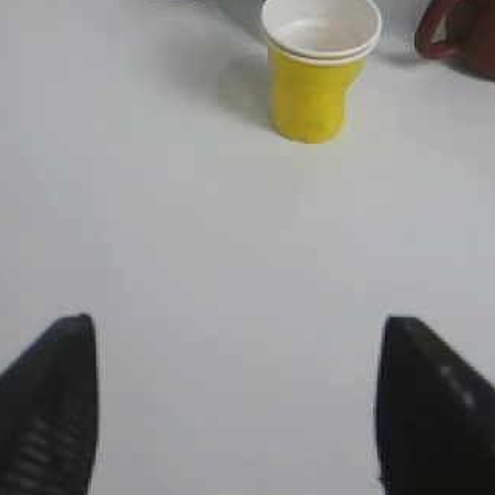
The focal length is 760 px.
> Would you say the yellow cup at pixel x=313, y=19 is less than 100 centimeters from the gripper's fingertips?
Yes.
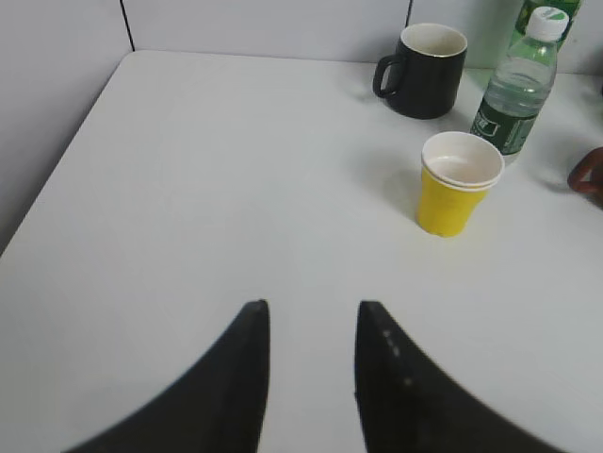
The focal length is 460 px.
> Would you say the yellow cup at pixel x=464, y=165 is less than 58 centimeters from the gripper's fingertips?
Yes.
